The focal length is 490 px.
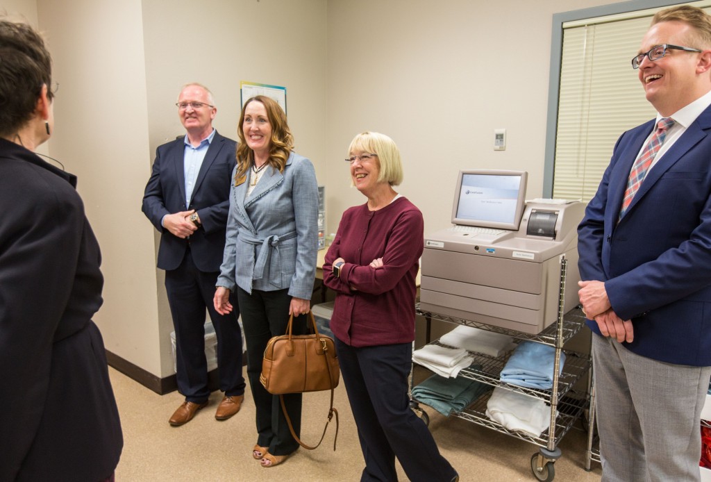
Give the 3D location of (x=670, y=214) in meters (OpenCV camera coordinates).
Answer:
(0.87, -0.07, 1.37)

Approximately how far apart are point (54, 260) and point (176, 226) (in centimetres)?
162

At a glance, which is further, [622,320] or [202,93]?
[202,93]

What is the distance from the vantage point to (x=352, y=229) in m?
1.87

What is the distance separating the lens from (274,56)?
132 inches

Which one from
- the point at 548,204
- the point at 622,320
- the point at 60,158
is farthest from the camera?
the point at 60,158

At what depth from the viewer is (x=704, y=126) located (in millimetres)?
1340

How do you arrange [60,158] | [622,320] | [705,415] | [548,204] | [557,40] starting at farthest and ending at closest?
[60,158], [557,40], [548,204], [705,415], [622,320]

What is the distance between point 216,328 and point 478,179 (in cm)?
153

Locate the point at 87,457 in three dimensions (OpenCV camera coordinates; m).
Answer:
(-0.53, 0.43, 0.97)

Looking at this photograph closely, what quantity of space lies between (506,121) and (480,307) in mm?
1235

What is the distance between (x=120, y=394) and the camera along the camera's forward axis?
9.50 feet

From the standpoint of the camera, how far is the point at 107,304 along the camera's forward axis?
3232mm

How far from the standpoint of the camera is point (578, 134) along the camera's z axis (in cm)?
259

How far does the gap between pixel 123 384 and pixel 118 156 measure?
1376mm

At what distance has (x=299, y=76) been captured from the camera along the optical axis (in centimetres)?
354

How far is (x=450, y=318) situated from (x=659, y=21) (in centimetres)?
142

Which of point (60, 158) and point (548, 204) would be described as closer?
point (548, 204)

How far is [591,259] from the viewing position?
5.22ft

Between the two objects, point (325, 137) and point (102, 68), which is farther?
point (325, 137)

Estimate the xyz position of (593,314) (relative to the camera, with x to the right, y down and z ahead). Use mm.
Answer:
(718, 221, 1488)

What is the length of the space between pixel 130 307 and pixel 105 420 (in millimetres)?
2188

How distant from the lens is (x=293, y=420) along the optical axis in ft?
7.31
